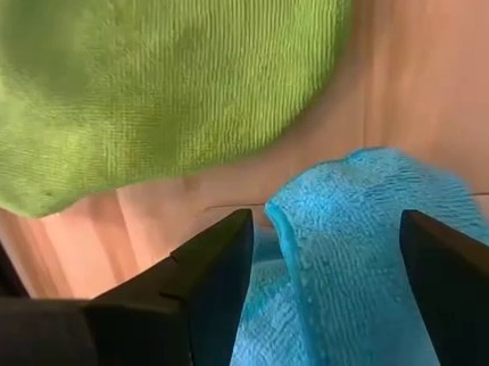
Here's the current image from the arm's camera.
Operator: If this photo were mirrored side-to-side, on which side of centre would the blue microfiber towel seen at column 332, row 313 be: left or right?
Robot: left
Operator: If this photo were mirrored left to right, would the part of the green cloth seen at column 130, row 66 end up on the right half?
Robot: yes
